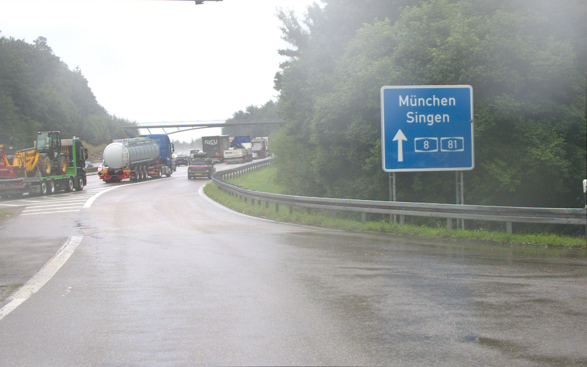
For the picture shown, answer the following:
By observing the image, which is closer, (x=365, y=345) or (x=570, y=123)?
(x=365, y=345)

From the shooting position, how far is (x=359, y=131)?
33.9m

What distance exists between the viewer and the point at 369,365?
8.13 m

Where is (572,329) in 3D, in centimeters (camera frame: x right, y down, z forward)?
(265, 140, 987)

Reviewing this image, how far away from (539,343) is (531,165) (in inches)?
904

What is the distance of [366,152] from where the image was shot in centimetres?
3418

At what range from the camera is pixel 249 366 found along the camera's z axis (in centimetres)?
805

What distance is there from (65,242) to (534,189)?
1726 cm

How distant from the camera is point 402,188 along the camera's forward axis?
3381 cm

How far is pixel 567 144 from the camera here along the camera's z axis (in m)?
31.2

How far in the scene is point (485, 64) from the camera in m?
31.4

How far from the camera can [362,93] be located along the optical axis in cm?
3357

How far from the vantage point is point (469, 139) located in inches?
1110

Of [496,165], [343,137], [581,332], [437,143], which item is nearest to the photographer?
[581,332]

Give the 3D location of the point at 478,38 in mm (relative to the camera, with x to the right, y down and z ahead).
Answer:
(5695, -4282, 31884)

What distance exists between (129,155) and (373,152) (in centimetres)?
4671

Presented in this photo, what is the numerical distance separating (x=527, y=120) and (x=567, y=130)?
1.26m

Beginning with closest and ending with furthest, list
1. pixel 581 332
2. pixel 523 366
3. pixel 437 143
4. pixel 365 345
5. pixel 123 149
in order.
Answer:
1. pixel 523 366
2. pixel 365 345
3. pixel 581 332
4. pixel 437 143
5. pixel 123 149

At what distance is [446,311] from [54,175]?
49.7m

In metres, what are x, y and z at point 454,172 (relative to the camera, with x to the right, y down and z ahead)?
(5.19, -0.23, 33.31)

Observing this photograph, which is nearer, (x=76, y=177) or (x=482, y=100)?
(x=482, y=100)

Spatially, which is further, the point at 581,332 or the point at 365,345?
the point at 581,332

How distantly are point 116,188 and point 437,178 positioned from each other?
34.1m
